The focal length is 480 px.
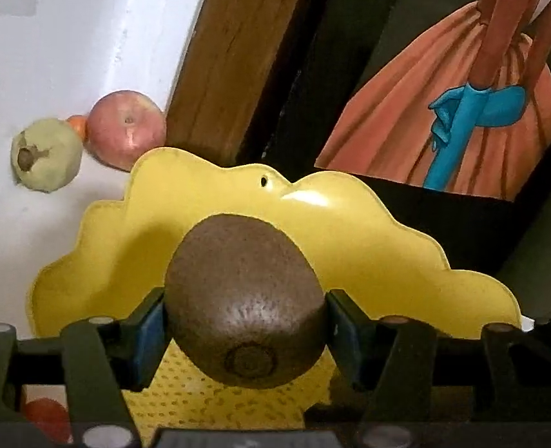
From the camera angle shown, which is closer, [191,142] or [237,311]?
[237,311]

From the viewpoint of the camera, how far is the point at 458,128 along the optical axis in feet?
2.646

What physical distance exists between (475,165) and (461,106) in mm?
167

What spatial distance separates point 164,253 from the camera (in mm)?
215

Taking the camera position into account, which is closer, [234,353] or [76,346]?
[76,346]

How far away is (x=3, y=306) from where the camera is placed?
0.764 feet

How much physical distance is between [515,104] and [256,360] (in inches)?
34.82

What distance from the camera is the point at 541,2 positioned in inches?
27.10

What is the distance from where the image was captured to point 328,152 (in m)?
0.733

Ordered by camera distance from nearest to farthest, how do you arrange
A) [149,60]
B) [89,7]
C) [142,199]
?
[142,199], [89,7], [149,60]

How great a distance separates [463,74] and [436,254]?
22.84 inches

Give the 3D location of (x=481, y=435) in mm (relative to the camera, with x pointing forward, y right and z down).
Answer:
(58, 29, 30)

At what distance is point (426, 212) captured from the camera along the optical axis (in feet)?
3.052

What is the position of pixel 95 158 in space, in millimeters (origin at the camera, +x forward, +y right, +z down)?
(378, -151, -54)

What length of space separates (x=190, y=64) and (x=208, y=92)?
0.099 ft

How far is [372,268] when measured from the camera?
0.877ft

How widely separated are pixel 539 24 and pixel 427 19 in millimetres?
278

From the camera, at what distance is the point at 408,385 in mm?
78

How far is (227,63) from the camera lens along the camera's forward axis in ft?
1.318

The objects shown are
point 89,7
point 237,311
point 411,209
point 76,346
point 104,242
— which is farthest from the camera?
point 411,209

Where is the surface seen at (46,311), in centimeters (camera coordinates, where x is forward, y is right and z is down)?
(12.9, -6.7, 2.7)

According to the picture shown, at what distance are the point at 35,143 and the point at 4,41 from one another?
79 millimetres

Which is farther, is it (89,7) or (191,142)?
(191,142)
